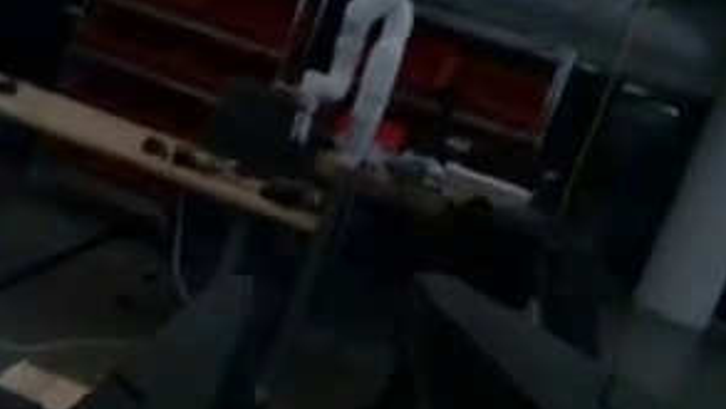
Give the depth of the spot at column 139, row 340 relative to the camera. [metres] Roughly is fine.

2.98 metres

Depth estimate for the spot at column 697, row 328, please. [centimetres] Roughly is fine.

503 centimetres

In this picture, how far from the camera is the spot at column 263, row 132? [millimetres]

2990 millimetres

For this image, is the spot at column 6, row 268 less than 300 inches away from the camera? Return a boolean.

true

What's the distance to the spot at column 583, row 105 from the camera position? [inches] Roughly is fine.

187 inches

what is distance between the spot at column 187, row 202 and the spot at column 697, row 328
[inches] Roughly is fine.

130 inches

